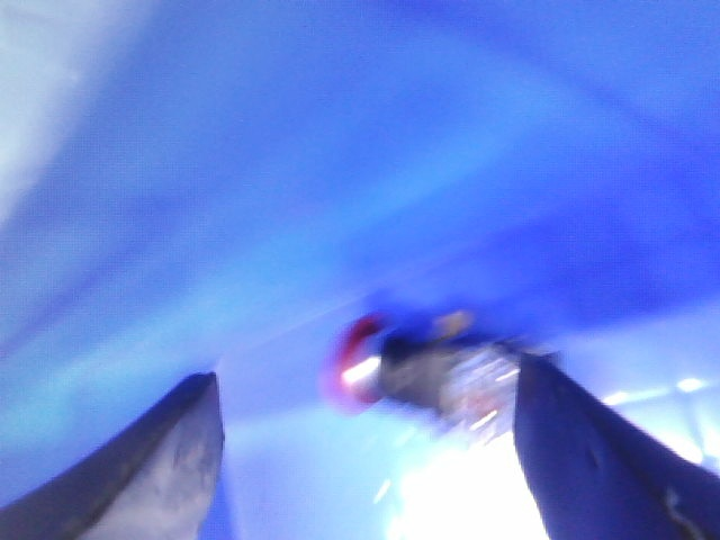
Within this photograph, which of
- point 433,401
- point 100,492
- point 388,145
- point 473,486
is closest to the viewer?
point 100,492

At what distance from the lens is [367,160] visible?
16.4 cm

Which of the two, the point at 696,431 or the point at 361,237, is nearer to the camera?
the point at 696,431

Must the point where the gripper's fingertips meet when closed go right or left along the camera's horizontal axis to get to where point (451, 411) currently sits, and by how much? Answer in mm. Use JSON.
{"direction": "right", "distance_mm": 29}

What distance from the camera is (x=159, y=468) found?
0.085 meters

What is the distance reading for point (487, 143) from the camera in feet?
0.517

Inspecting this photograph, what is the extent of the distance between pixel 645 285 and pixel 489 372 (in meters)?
0.055

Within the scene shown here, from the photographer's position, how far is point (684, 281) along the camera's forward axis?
0.544ft

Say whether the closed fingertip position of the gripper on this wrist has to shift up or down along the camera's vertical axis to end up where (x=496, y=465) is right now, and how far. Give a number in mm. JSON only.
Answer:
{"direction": "down", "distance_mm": 46}

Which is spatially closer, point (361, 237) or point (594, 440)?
point (594, 440)

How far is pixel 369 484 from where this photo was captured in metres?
0.252

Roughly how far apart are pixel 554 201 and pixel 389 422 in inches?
4.73

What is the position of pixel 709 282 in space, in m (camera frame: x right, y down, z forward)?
(0.102, 0.007, 0.162)

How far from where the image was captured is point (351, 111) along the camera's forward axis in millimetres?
147

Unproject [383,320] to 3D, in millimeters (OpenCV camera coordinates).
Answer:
(10, 25, 216)

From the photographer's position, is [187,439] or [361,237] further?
[361,237]

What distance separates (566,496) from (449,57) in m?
0.096

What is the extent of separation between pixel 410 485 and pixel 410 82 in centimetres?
17.2

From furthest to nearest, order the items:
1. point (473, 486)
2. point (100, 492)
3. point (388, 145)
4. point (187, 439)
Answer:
point (473, 486) > point (388, 145) > point (187, 439) > point (100, 492)

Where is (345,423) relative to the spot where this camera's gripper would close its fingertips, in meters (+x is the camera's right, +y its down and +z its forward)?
(-0.008, 0.046, 0.145)

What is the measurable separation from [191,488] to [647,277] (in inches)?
5.68

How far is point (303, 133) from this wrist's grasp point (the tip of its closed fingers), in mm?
78

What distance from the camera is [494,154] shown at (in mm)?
162

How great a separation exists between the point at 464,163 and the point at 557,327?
2.70 inches

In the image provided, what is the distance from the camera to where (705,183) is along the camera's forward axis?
0.526 ft

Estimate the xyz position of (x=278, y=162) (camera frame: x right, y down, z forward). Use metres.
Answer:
(-0.023, -0.028, 0.165)

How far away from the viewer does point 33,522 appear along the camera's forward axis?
0.066 meters
